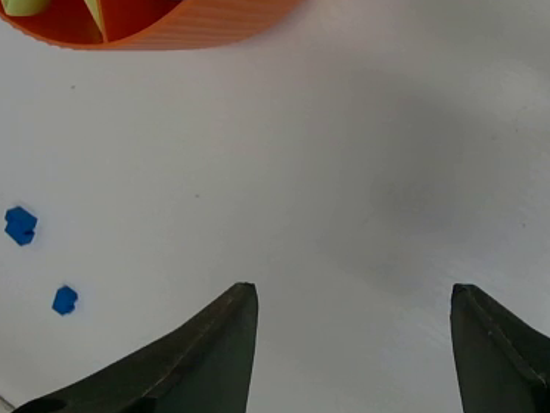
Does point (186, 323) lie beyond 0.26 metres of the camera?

Nope.

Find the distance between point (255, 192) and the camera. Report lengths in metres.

0.309 metres.

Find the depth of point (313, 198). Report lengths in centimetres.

29.4 centimetres.

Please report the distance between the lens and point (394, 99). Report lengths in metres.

0.263 metres.

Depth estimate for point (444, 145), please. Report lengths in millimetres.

256 millimetres.

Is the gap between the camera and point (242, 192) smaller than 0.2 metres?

Nope.

